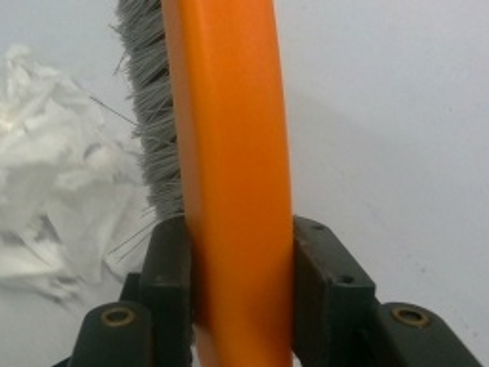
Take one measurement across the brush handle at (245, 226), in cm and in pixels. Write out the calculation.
Physical size ≈ 2.3 cm
Opposite edges: (190, 233), (292, 222)
Size in the image = √((292 - 190)² + (233 - 222)²) = 103 px
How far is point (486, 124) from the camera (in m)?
0.233
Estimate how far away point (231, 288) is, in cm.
8.8
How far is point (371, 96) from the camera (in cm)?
24.4
